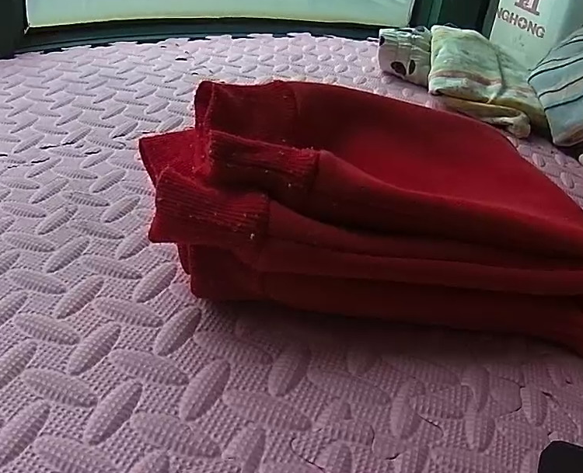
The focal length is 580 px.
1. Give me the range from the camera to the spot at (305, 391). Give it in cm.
The camera is 22.8 cm from the spot at (305, 391).
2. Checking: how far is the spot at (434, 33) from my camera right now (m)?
Its depth is about 0.650 m.
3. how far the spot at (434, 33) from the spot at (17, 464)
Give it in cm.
63.5 cm
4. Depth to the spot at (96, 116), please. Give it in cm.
It's 44.4 cm away.
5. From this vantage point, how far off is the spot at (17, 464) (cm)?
The spot at (17, 464) sits about 17.6 cm away.
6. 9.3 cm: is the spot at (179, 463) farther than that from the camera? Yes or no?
Yes
